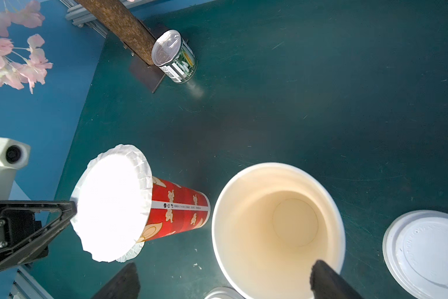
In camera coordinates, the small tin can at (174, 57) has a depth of 382 millimeters.
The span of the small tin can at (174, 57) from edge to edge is 67 millimeters.
